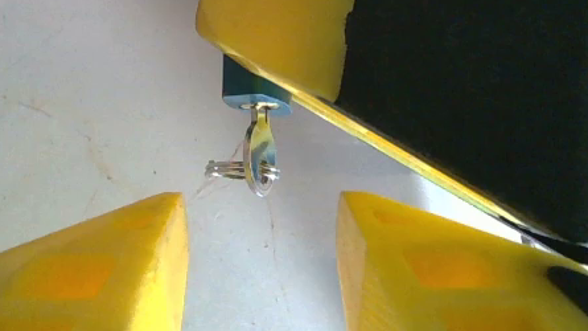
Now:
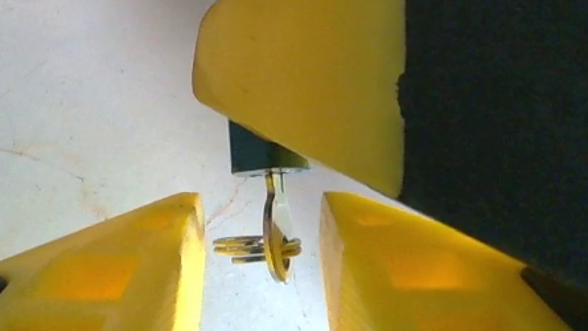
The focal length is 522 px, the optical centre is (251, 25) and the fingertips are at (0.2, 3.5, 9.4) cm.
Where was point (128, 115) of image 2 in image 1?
[132, 83]
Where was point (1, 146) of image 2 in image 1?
[22, 100]
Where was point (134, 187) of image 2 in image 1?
[134, 151]
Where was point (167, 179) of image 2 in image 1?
[163, 148]
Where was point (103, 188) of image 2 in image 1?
[107, 148]
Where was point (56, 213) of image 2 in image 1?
[65, 166]
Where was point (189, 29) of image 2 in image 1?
[188, 0]
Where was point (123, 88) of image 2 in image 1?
[128, 55]
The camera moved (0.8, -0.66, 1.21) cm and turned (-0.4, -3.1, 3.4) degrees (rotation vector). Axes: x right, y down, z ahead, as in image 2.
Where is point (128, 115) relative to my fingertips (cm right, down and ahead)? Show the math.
Match in image 1: (132, 83)
Lens distortion: small
Without the rotation = (132, 83) rotated by (0.4, 3.1, -3.4) degrees = (165, 85)
Parallax in x = 165 - 128 = 37 px
Pixels from centre = 165 - 251 = -86 px
Depth = (focal length * move right - pixels from centre * move ahead) / parallax = (522 * 0.8 - (-86) * 1.21) / 37 = (417.6 - (-104.06)) / 37 = 521.66 / 37 = 14.1 cm
Right of the camera = (x - centre x) * depth / focal length = (128 - 251) * 14.1 / 522 = -3.3 cm
Down from the camera = (y - centre y) * depth / focal length = (115 - 25) * 14.1 / 522 = 2.4 cm
Offset = (right, down, depth) - fingertips = (-3.3, 2.4, 14.1) - (0.2, 3.5, 9.4) = (-3.5, -1.1, 4.7) cm
Is that point where the fingertips would close? no
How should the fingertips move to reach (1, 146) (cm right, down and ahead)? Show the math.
Match in image 1: (22, 100)
Lens distortion: small
Without the rotation = (22, 100) rotated by (0.4, 3.1, -3.4) degrees = (60, 107)
Parallax in x = 60 - 1 = 59 px
Pixels from centre = 60 - 251 = -191 px
Depth = (focal length * move right - pixels from centre * move ahead) / parallax = (522 * 0.8 - (-191) * 1.21) / 59 = (417.6 - (-231.11)) / 59 = 648.71 / 59 = 11.0 cm
Right of the camera = (x - centre x) * depth / focal length = (1 - 251) * 11.0 / 522 = -5.3 cm
Down from the camera = (y - centre y) * depth / focal length = (146 - 25) * 11.0 / 522 = 2.5 cm
Offset = (right, down, depth) - fingertips = (-5.3, 2.5, 11.0) - (0.2, 3.5, 9.4) = (-5.5, -1.0, 1.6) cm
Is that point where the fingertips would close? no
